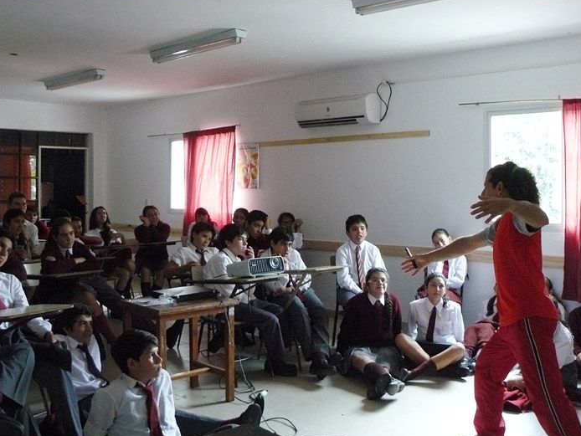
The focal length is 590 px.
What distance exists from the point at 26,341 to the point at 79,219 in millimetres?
3396

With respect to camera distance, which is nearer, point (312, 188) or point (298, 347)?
point (298, 347)

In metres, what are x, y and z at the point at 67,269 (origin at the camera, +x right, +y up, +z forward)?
(-1.50, -0.34, 3.99)

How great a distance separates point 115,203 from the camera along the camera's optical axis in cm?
874

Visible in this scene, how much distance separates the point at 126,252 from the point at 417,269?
13.0 feet

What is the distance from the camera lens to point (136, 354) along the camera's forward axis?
7.62ft

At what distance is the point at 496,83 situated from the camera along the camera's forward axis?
183 inches

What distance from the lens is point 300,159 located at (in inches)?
238

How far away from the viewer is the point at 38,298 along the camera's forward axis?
12.7 ft

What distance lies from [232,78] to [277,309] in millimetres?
2852

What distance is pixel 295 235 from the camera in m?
5.77

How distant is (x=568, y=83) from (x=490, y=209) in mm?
2894

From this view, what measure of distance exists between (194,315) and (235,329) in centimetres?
127

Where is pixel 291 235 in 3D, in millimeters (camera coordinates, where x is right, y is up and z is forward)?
(10, -143, 4800)

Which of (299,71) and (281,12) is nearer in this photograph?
(281,12)

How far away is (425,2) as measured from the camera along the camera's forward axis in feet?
11.0

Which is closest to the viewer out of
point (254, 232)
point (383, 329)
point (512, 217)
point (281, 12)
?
point (512, 217)

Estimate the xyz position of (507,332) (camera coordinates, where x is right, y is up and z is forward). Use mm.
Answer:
(806, -426, 2191)

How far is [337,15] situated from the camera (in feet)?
11.9

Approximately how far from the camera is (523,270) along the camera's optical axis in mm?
2145

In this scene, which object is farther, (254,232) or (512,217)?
(254,232)

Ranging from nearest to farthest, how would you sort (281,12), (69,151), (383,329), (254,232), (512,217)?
(512,217) → (281,12) → (383,329) → (254,232) → (69,151)

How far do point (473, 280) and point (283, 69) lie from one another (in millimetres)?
2574
